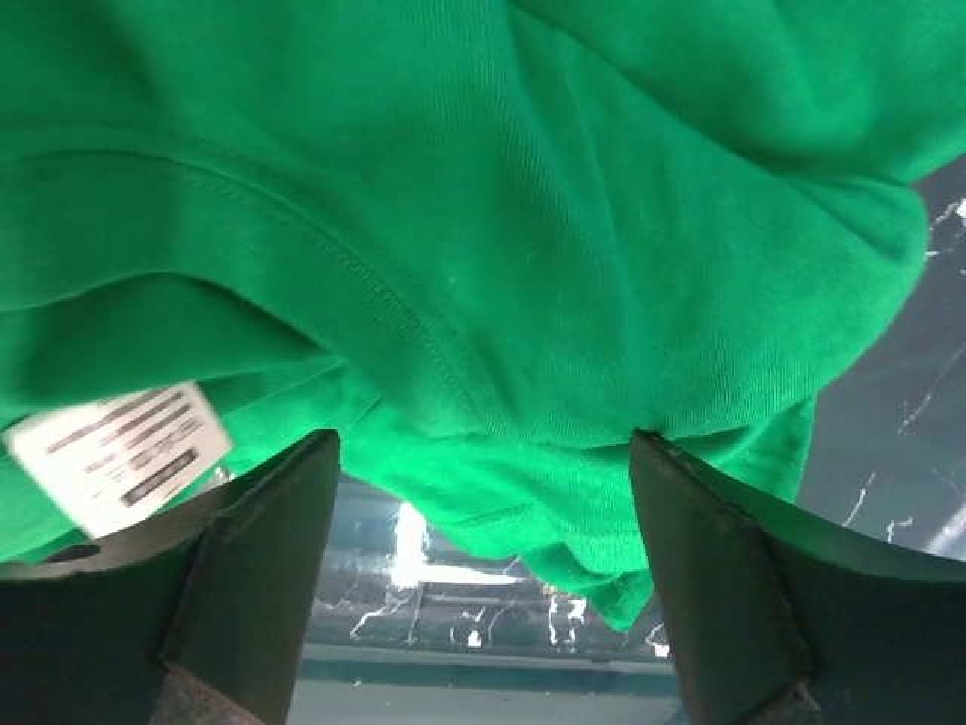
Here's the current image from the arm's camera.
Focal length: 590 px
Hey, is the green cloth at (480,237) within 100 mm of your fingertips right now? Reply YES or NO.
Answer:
YES
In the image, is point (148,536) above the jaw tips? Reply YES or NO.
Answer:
NO
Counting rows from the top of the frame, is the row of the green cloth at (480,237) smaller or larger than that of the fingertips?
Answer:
smaller
